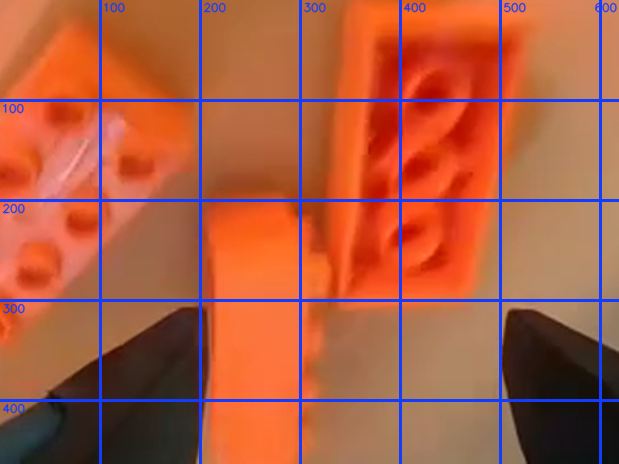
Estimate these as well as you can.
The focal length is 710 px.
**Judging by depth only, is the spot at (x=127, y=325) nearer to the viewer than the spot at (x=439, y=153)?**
nope

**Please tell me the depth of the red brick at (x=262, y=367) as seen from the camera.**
about 15.5 centimeters

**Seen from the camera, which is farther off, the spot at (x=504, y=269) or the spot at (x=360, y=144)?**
the spot at (x=504, y=269)

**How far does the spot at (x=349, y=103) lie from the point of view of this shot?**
about 13.9 centimeters

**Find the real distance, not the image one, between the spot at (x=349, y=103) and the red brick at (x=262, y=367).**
about 6.0 centimeters

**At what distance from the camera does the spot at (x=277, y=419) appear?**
about 16.4 centimeters

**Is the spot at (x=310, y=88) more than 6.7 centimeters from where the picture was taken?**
yep

